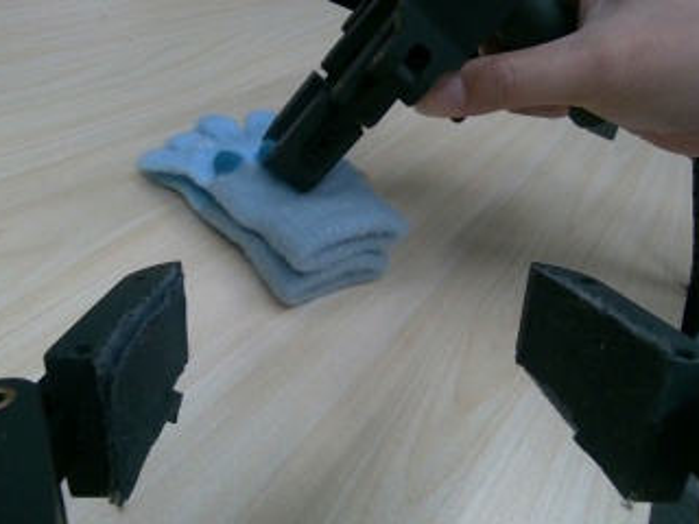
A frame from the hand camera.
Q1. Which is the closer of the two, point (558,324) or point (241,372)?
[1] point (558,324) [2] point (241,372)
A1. 1

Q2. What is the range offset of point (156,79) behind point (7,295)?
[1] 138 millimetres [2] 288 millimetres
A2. 1

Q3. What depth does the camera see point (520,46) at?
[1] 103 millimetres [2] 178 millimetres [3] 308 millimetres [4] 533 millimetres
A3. 2

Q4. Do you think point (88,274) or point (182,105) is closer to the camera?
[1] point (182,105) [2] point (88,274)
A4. 2

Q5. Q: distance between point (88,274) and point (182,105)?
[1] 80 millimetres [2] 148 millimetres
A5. 2

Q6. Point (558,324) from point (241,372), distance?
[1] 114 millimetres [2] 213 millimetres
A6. 1

